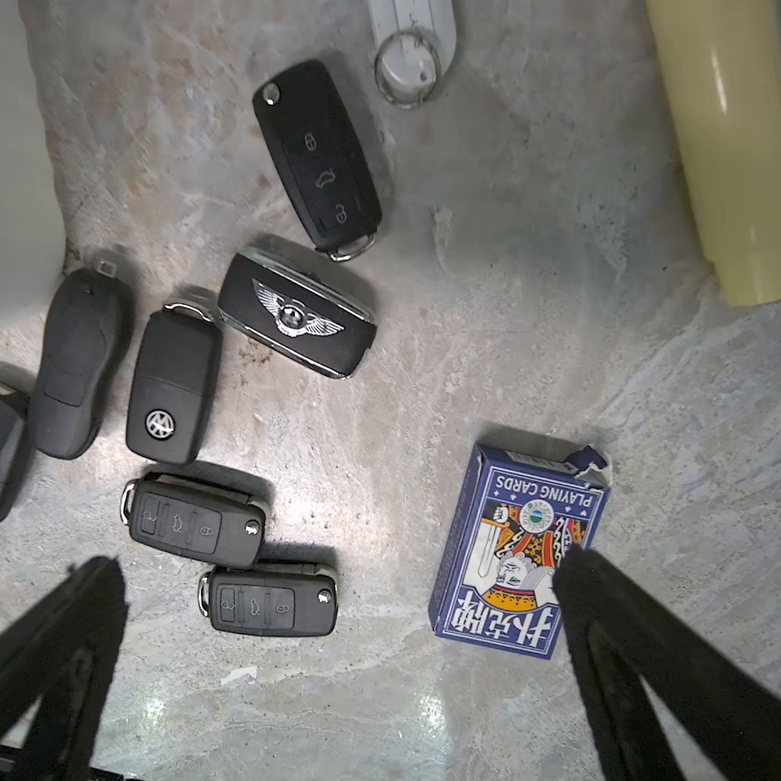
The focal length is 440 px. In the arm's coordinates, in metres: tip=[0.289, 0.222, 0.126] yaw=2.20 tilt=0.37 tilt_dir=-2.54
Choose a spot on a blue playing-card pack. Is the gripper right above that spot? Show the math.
Blue playing-card pack: pixel (517, 547)
Where the gripper would land: (336, 474)
Error right in the image ≈ 0.084 m
Error up in the image ≈ -0.027 m
Image right, in the arm's axes = (cos(yaw), sin(yaw)) = (cos(2.20), sin(2.20)) = (-0.589, 0.808)
Image up, in the arm's axes = (-sin(yaw), cos(yaw)) = (-0.808, -0.589)
Move = error right × image right + error up × image up = 0.084 × (-0.589, 0.808) + (-0.027) × (-0.808, -0.589) = (-0.028, 0.084) m
New position = tip + move = (0.289, 0.222) + (-0.028, 0.084) = (0.261, 0.306) m
Length of the move = √((-0.028)² + 0.084²) = 0.089 m
Lined up (within 0.02 m)? 0.089 ≥ 0.02, so no
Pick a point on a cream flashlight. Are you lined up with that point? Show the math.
Cream flashlight: pixel (727, 148)
Where the gripper would land: (336, 474)
Error right in the image ≈ 0.151 m
Error up in the image ≈ 0.133 m
Image right, in the arm's axes = (cos(yaw), sin(yaw)) = (cos(2.20), sin(2.20)) = (-0.589, 0.808)
Image up, in the arm's axes = (-sin(yaw), cos(yaw)) = (-0.808, -0.589)
Move = error right × image right + error up × image up = 0.151 × (-0.589, 0.808) + 0.133 × (-0.808, -0.589) = (-0.196, 0.044) m
New position = tip + move = (0.289, 0.222) + (-0.196, 0.044) = (0.093, 0.266) m
Length of the move = √((-0.196)² + 0.044²) = 0.201 m
Lined up (within 0.02 m)? 0.201 ≥ 0.02, so no
